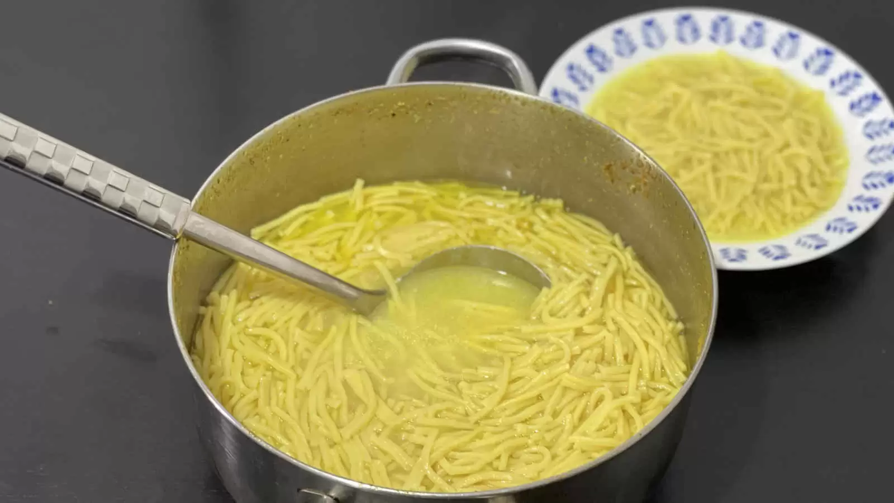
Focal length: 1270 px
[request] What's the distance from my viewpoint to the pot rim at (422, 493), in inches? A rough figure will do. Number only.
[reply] 21
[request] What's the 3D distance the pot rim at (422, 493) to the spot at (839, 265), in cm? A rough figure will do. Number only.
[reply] 37
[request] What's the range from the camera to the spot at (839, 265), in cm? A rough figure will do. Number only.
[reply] 79
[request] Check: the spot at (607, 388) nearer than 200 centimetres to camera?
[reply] yes
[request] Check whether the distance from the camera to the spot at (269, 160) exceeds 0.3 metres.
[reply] yes
